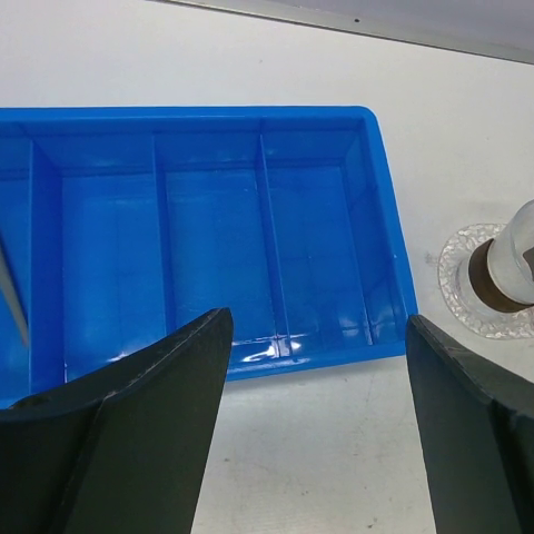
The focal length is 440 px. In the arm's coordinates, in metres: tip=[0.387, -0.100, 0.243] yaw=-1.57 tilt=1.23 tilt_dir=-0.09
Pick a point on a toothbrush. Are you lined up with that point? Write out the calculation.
Toothbrush: at (8, 288)
Going straight down, the gripper lands at: (271, 369)
Offset right in the image ≈ -0.194 m
Offset up in the image ≈ 0.059 m
Image right, in the arm's axes = (cos(yaw), sin(yaw)) = (cos(-1.57), sin(-1.57)) = (0.001, -1.000)
Image up, in the arm's axes = (-sin(yaw), cos(yaw)) = (1.000, 0.001)
Move = offset right × image right + offset up × image up = -0.194 × (0.001, -1.000) + 0.059 × (1.000, 0.001) = (0.059, 0.194) m
Target = tip + move = (0.387, -0.100) + (0.059, 0.194) = (0.446, 0.094) m
Distance to move = √(0.059² + 0.194²) = 0.203 m
Lined up (within 0.02 m)? 0.203 ≥ 0.02, so no
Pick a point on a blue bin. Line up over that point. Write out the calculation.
Blue bin: at (141, 219)
Going straight down, the gripper lands at: (271, 369)
Offset right in the image ≈ -0.109 m
Offset up in the image ≈ 0.126 m
Image right, in the arm's axes = (cos(yaw), sin(yaw)) = (cos(-1.57), sin(-1.57)) = (0.001, -1.000)
Image up, in the arm's axes = (-sin(yaw), cos(yaw)) = (1.000, 0.001)
Move = offset right × image right + offset up × image up = -0.109 × (0.001, -1.000) + 0.126 × (1.000, 0.001) = (0.126, 0.109) m
Target = tip + move = (0.387, -0.100) + (0.126, 0.109) = (0.513, 0.009) m
Distance to move = √(0.126² + 0.109²) = 0.167 m
Already lined up (within 0.02 m)? 0.167 ≥ 0.02, so no
